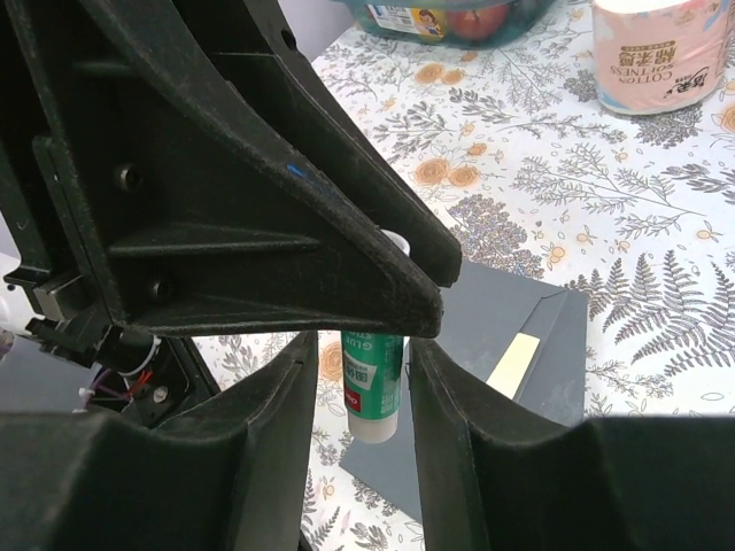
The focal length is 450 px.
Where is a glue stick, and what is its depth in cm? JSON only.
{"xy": [371, 356], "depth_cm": 13.3}
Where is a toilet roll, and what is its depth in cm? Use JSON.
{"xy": [659, 48], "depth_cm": 37.1}
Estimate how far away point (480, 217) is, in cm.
45.4
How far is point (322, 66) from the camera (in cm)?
73.6
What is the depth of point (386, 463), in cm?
37.0
